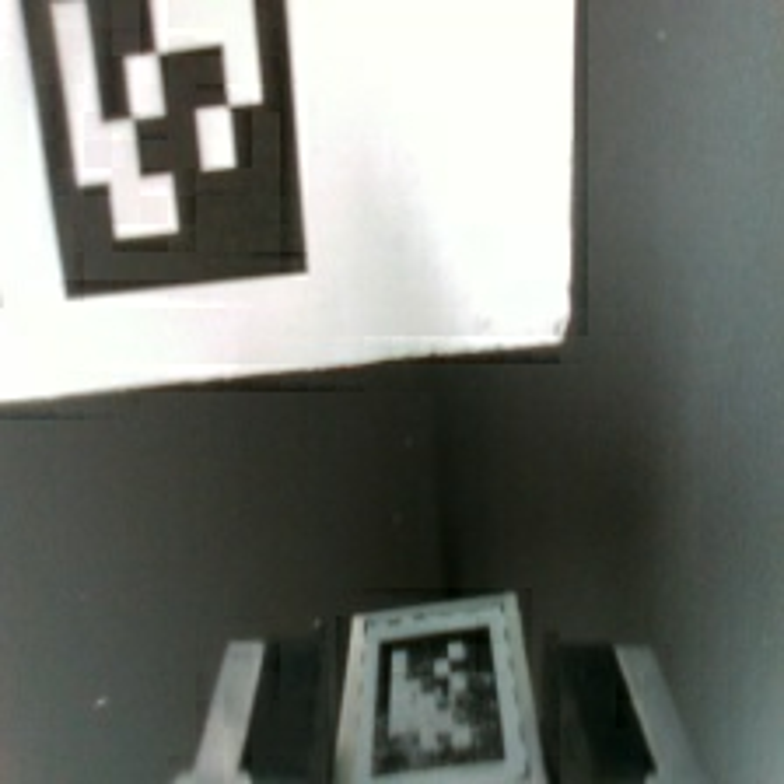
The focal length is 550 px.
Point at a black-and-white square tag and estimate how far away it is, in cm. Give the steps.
Pixel: (169, 131)
Opposite edges: (46, 149), (293, 123)
Span in pixels = sqrt((293 - 46)^2 + (149 - 123)^2) = 248 px
Physical span ≈ 4.6 cm
Depth = focal length * physical span / span in pixels = 550 * 4.6 / 248 = 10.2 cm
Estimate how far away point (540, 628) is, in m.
0.12
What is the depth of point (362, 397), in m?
0.11
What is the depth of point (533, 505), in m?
0.11
